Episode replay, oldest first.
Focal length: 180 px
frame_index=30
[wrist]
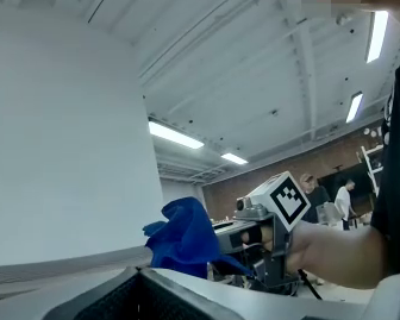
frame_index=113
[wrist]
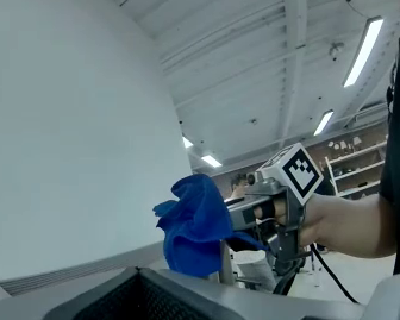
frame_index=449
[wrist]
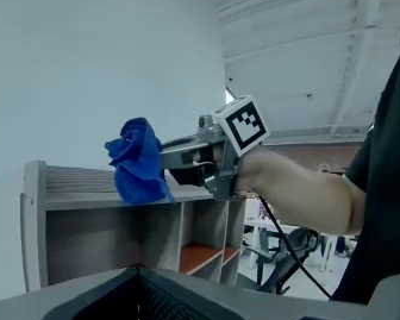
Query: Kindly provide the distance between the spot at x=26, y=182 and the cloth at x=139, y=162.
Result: Best guess: 0.6 feet.
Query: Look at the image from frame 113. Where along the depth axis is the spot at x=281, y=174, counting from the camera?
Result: Its depth is about 0.8 feet.
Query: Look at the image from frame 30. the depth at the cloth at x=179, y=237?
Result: That's 0.7 feet.
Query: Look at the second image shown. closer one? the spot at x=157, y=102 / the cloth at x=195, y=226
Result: The cloth at x=195, y=226 is the nearer one.
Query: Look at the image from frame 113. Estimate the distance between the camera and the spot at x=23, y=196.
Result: It's about 0.6 feet away.
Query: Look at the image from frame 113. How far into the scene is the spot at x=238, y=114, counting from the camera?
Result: Somewhere near 10.6 feet.
